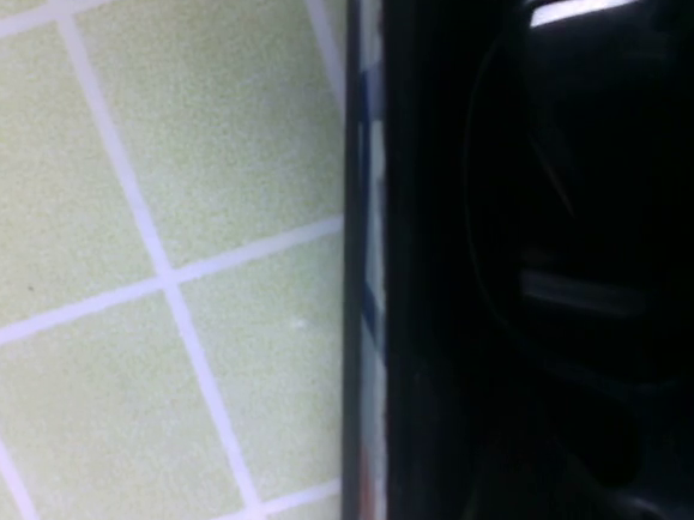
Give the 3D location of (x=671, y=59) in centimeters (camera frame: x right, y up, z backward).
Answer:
(4.7, 2.9, -10.9)

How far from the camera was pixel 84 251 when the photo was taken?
0.127 meters

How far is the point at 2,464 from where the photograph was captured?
0.437ft

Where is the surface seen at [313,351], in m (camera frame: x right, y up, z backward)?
(-0.006, -0.017, -0.132)

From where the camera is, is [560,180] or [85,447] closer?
[560,180]

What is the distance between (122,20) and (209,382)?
64 mm

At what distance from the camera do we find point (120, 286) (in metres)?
0.128

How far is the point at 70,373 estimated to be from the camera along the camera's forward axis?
13.1 cm

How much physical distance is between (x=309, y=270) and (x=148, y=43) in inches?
1.83

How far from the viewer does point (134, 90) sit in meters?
0.122

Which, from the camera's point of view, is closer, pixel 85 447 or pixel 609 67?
pixel 609 67

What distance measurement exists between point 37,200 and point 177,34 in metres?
0.037

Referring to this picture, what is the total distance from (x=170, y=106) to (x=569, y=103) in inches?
2.53

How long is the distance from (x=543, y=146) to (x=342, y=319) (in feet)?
0.150

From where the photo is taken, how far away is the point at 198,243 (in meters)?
0.128

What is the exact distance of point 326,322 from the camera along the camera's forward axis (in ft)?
0.431

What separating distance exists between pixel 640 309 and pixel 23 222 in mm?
103

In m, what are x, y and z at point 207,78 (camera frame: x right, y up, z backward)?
(-0.023, 0.030, -0.123)

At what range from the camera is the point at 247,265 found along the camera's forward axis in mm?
129

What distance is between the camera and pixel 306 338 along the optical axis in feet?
0.432

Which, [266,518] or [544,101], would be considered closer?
[544,101]
